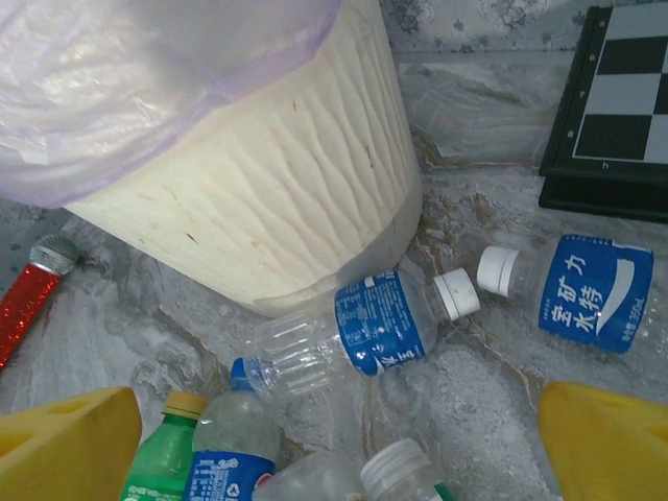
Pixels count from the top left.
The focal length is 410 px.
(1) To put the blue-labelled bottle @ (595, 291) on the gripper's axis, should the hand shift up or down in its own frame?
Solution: In the gripper's frame, the vertical direction toward the blue-labelled bottle @ (595, 291) is down.
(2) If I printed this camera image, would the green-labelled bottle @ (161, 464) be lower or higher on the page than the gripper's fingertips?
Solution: In the camera image, the green-labelled bottle @ (161, 464) appears lower than the gripper's fingertips.
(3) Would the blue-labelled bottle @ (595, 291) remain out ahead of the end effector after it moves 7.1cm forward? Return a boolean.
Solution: true
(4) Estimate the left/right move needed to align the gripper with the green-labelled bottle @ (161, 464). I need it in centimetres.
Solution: For the green-labelled bottle @ (161, 464): 12.0cm left.
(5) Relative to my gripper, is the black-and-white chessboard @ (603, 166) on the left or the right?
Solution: Should be right.
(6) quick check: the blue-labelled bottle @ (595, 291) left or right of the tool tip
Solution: Right, judging by the image.
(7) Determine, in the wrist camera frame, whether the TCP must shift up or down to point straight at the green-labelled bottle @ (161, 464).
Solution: I'd say down.
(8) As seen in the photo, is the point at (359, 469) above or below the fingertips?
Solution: In the photo, the point at (359, 469) is below the fingertips.
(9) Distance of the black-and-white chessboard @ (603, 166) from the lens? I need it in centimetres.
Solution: The camera is 26.9cm from the black-and-white chessboard @ (603, 166).
